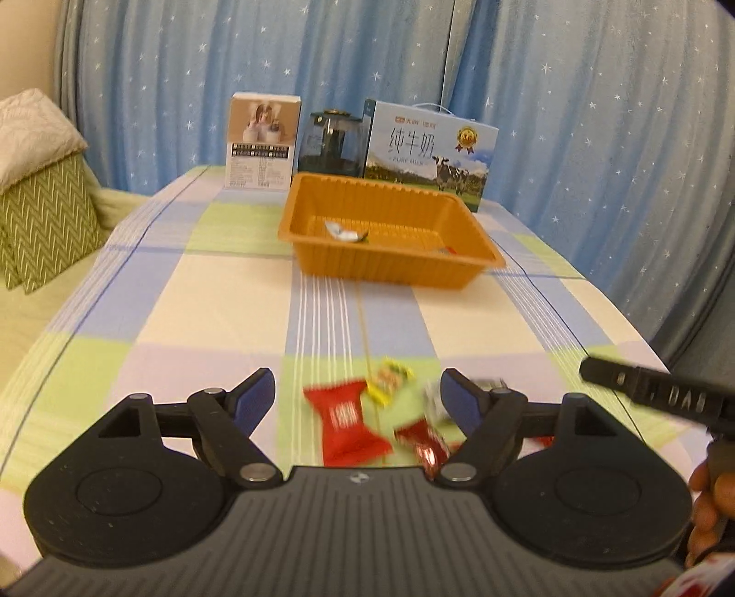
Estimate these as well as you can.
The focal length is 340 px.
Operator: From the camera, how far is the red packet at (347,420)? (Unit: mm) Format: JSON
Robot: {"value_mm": 225}
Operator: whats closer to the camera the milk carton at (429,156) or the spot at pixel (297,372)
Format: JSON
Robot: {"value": "spot at pixel (297,372)"}
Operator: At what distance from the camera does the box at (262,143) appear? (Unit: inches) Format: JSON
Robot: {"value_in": 23.5}
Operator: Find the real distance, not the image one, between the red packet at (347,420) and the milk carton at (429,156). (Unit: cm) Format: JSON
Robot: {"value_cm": 58.9}
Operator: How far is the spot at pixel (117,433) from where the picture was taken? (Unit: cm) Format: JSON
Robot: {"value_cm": 6.9}
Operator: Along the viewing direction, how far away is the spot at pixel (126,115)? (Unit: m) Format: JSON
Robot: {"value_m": 0.920}
